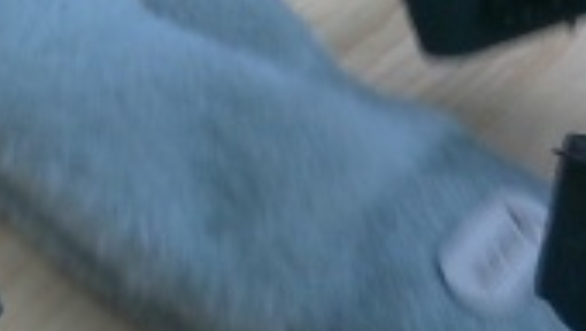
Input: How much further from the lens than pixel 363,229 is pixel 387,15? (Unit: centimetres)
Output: 17.9 centimeters
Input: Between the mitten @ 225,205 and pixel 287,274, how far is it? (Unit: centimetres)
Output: 2.1 centimeters
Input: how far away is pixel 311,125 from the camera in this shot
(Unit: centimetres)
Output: 17.7 centimeters
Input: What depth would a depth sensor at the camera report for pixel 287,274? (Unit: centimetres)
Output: 16.5 centimeters
